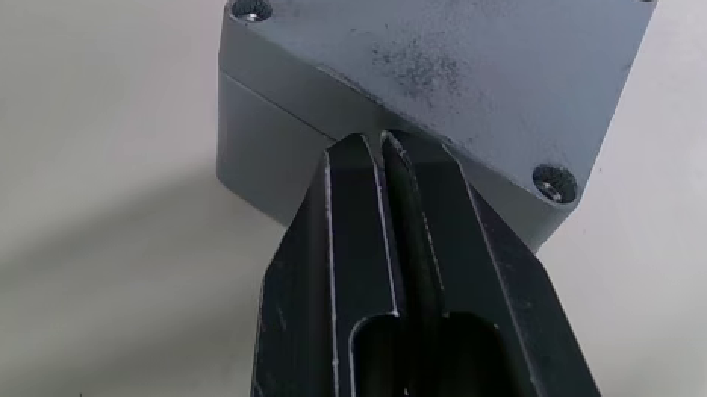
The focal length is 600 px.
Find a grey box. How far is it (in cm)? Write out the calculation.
Location: (470, 32)
Edge pixels: (230, 1), (600, 144)
Apparent size = sqrt((600 - 230)^2 + (144 - 1)^2) = 397 px
Real size: about 7.0 cm
Depth = focal length * real size / apparent size = 600 * 7.0 / 397 = 10.6 cm
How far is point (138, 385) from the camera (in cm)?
12.0
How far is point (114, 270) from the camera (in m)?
0.132
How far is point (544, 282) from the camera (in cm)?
6.7
